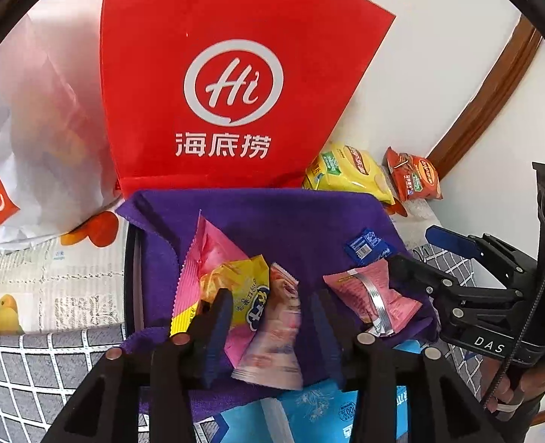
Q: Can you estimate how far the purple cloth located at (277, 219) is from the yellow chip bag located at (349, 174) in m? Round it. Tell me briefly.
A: About 0.14 m, straight-line.
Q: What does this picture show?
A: Black robotic grippers are over a purple container holding colourful packets, with a big red bag and more packets around it.
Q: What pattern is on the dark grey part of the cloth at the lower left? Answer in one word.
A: Grid
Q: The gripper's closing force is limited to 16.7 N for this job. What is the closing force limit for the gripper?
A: The closing force limit is 16.7 N.
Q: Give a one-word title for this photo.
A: Packets
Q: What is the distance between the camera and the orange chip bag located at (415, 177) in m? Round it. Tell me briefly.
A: Around 0.43 m.
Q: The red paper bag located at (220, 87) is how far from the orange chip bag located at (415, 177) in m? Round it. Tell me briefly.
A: Roughly 0.44 m.
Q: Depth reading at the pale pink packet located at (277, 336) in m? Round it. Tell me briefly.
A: Depth: 0.17 m.
